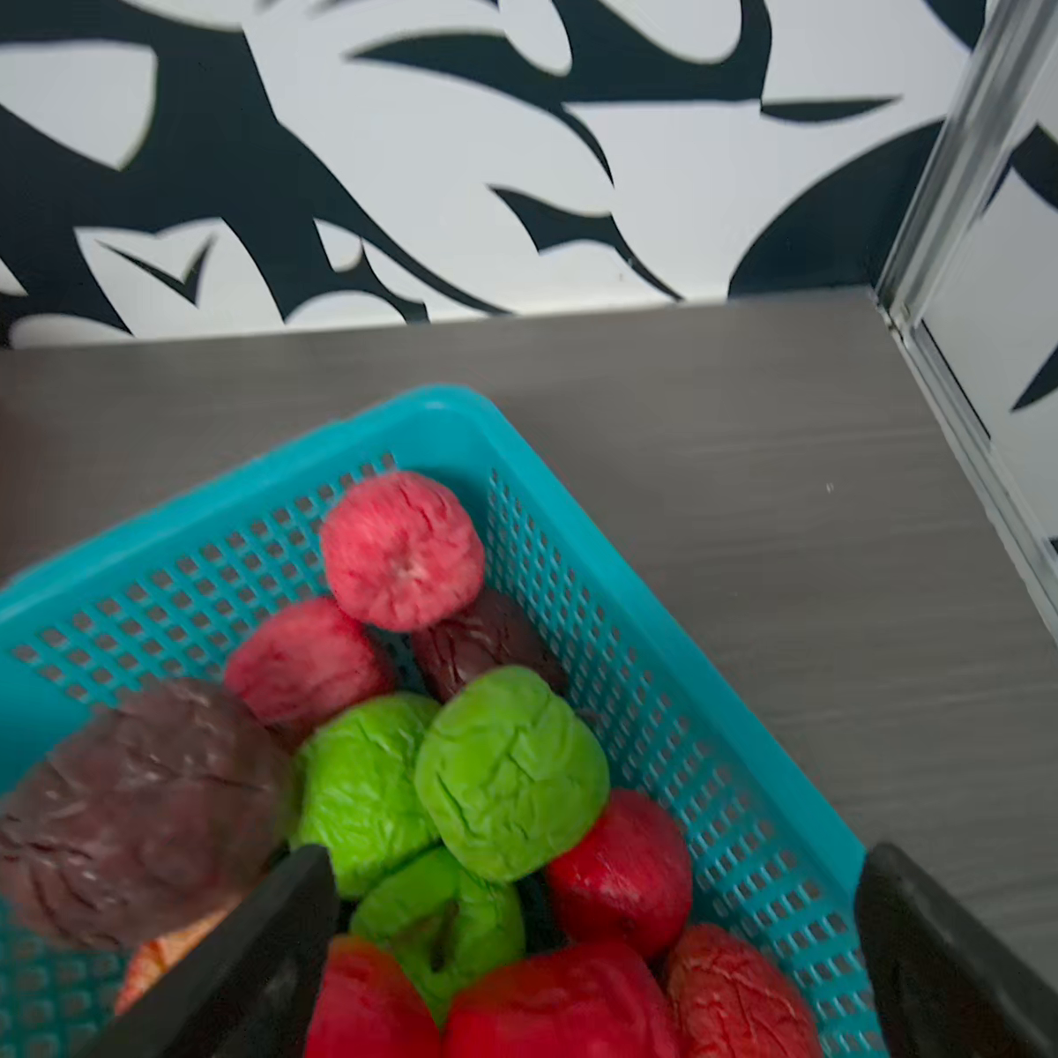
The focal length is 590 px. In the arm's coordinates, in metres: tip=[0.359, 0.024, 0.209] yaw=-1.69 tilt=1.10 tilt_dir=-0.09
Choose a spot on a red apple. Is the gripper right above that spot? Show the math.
Red apple: pixel (569, 1004)
Where the gripper would land: (633, 943)
Offset right in the image ≈ -0.018 m
Offset up in the image ≈ -0.016 m
Image right, in the arm's axes = (cos(yaw), sin(yaw)) = (cos(-1.69), sin(-1.69)) = (-0.119, -0.993)
Image up, in the arm's axes = (-sin(yaw), cos(yaw)) = (0.993, -0.119)
Move = offset right × image right + offset up × image up = -0.018 × (-0.119, -0.993) + (-0.016) × (0.993, -0.119) = (-0.014, 0.020) m
Target = tip + move = (0.359, 0.024) + (-0.014, 0.020) = (0.345, 0.044) m
Distance to move = √((-0.014)² + 0.020²) = 0.024 m
Lined up (within 0.02 m)? 0.024 ≥ 0.02, so no
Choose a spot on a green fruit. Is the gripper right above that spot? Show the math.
Green fruit: pixel (510, 773)
Where the gripper would land: (633, 943)
Offset right in the image ≈ -0.040 m
Offset up in the image ≈ 0.041 m
Image right, in the arm's axes = (cos(yaw), sin(yaw)) = (cos(-1.69), sin(-1.69)) = (-0.119, -0.993)
Image up, in the arm's axes = (-sin(yaw), cos(yaw)) = (0.993, -0.119)
Move = offset right × image right + offset up × image up = -0.040 × (-0.119, -0.993) + 0.041 × (0.993, -0.119) = (0.045, 0.035) m
Target = tip + move = (0.359, 0.024) + (0.045, 0.035) = (0.404, 0.059) m
Distance to move = √(0.045² + 0.035²) = 0.057 m
Lined up (within 0.02 m)? 0.057 ≥ 0.02, so no
